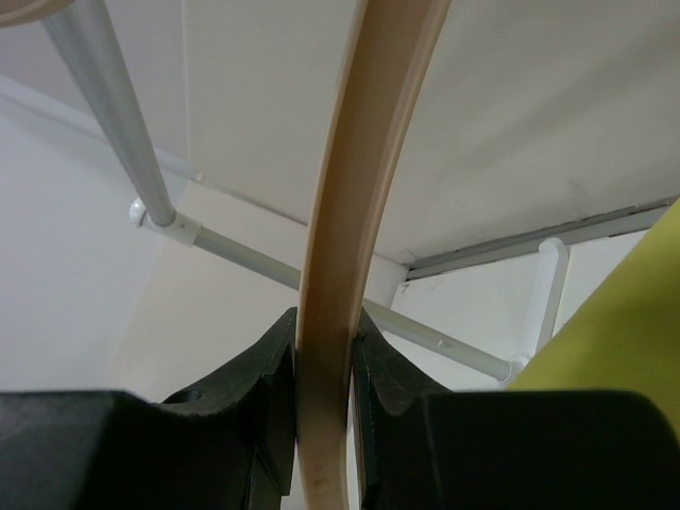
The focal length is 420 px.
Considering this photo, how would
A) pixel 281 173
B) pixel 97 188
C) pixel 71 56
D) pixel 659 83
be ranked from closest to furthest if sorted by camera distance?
pixel 71 56 → pixel 659 83 → pixel 281 173 → pixel 97 188

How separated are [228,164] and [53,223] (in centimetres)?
46.3

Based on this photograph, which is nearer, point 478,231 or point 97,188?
point 478,231

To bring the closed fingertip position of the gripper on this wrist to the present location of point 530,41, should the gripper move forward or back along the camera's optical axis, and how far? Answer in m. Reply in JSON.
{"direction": "forward", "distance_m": 0.190}

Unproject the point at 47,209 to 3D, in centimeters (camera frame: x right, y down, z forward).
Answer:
(-68.7, -11.3, 96.8)

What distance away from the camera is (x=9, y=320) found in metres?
0.918

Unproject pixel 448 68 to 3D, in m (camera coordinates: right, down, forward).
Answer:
(0.103, -0.182, 0.401)

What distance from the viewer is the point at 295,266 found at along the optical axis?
3.352ft

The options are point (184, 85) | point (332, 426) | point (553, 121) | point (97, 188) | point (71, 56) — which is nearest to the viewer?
point (332, 426)

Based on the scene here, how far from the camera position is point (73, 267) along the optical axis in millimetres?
960

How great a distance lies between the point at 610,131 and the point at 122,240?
3.206 ft

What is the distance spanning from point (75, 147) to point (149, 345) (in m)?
0.516

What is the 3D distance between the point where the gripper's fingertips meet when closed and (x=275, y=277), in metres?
0.279

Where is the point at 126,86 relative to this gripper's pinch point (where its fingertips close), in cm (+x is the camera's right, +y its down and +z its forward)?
(-8.2, -8.9, 1.9)

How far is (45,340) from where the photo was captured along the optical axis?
3.042 ft

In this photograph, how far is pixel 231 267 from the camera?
0.985 metres

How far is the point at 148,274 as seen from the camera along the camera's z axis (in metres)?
0.951

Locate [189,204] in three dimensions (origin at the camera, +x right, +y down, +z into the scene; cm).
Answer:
(-35.9, -12.6, 98.7)

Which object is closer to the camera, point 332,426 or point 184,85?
point 332,426

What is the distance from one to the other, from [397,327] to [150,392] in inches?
27.89

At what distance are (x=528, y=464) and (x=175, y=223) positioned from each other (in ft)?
1.286

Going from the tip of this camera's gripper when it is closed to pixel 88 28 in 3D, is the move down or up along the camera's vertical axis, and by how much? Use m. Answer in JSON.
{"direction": "up", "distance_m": 0.091}

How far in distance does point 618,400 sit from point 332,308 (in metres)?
0.075

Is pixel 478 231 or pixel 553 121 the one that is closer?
pixel 553 121

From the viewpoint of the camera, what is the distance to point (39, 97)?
99.1cm

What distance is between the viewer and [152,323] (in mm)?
933

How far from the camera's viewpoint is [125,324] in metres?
0.959
